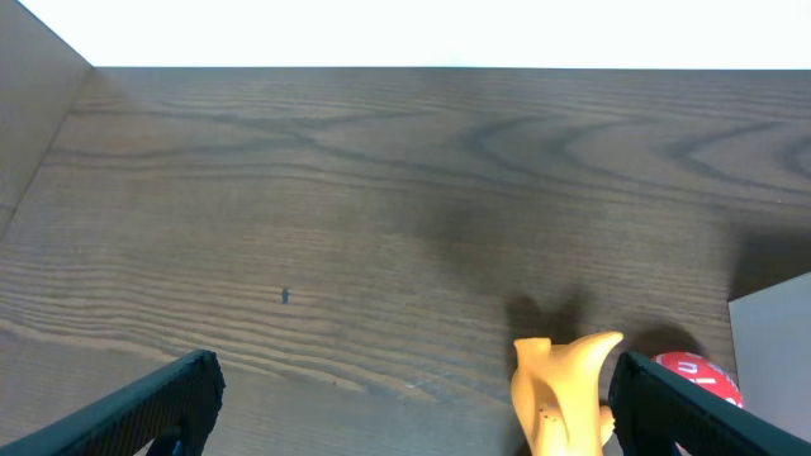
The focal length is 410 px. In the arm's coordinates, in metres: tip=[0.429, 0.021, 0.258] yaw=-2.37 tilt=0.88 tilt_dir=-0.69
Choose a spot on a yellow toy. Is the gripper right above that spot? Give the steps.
Yellow toy: at (567, 424)
Where the gripper would land: (446, 401)
Error right in the image ~ 0.078 m
Error up in the image ~ -0.016 m
Image right, in the arm's axes = (cos(yaw), sin(yaw)) = (cos(-2.37), sin(-2.37)) = (-0.717, -0.697)
Image up, in the arm's axes = (-sin(yaw), cos(yaw)) = (0.697, -0.717)
Move = error right * image right + error up * image up = 0.078 * (-0.717, -0.697) + (-0.016) * (0.697, -0.717) = (-0.067, -0.043) m
New position = tip + move = (0.429, 0.021) + (-0.067, -0.043) = (0.362, -0.022) m
Distance to move = sqrt((-0.067)**2 + (-0.043)**2) = 0.080 m
Lined up (within 0.02 m)? 0.080 >= 0.02, so no
